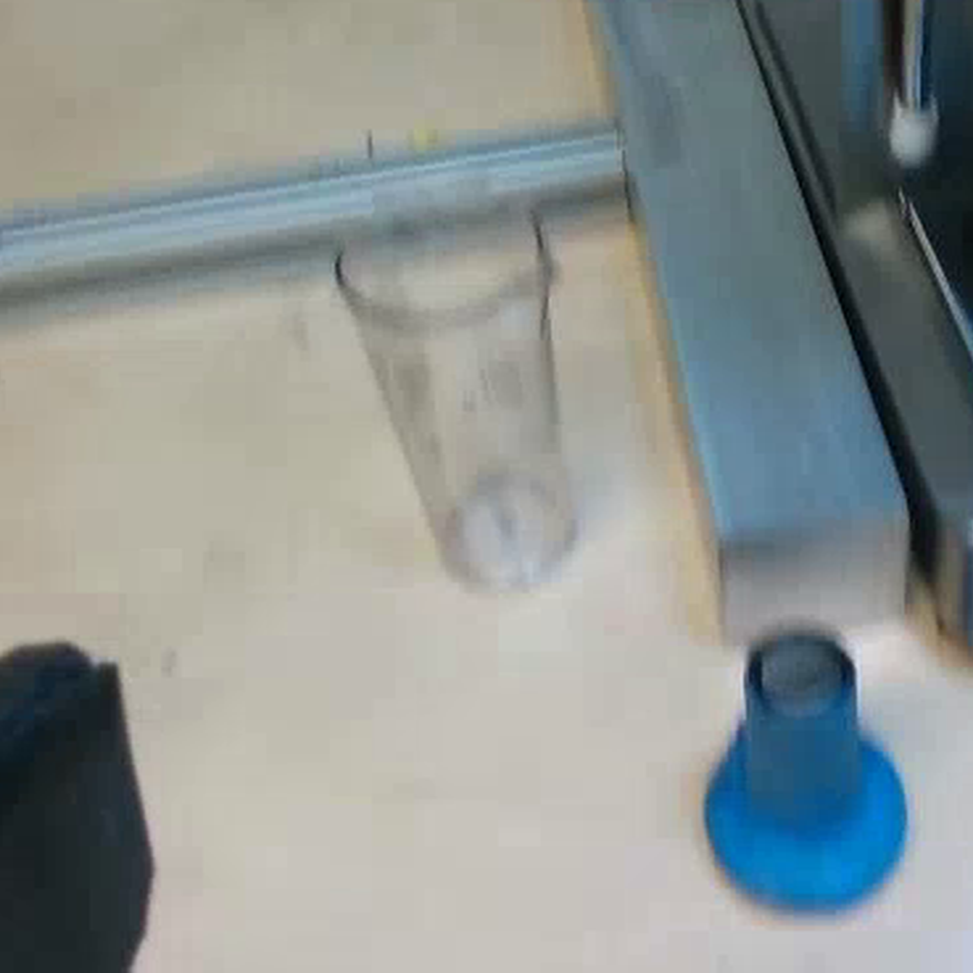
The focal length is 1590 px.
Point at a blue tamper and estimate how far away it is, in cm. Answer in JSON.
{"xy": [802, 787], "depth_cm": 37.8}
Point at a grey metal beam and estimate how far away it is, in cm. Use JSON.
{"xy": [734, 235], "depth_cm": 49.0}
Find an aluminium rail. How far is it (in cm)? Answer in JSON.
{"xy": [220, 209], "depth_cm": 55.8}
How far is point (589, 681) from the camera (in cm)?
44.5
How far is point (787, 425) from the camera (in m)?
0.43
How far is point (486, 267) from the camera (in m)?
0.42
